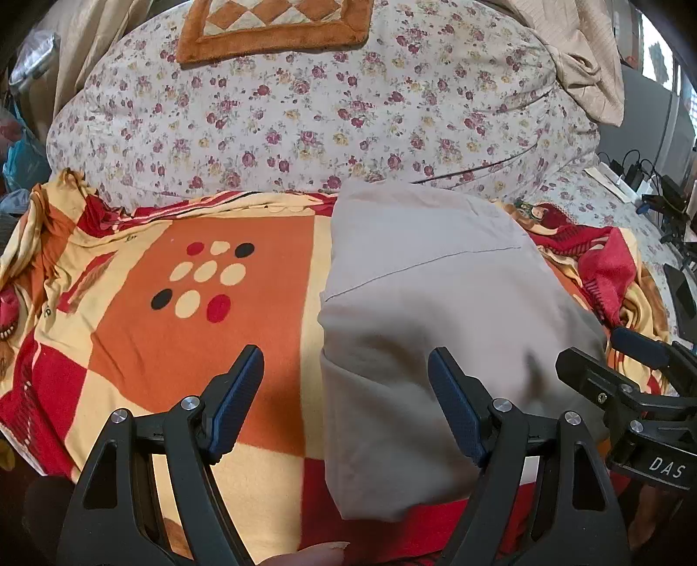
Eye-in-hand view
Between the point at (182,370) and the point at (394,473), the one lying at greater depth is the point at (182,370).
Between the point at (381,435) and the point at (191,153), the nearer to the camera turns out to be the point at (381,435).
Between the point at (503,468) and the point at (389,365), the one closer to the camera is the point at (503,468).
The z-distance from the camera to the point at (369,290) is nineteen centimetres.
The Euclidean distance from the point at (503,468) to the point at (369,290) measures fifteen centimetres.
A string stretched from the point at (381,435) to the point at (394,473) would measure two centimetres.
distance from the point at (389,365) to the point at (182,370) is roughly eighteen centimetres
